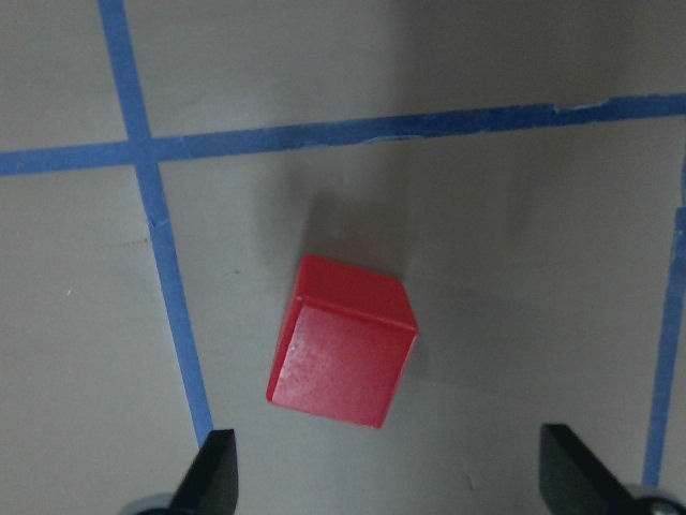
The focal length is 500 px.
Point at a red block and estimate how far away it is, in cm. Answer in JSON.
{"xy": [348, 333], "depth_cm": 19.1}
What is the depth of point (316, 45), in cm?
20.5
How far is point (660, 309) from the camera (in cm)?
25.1
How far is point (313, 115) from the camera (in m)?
0.215
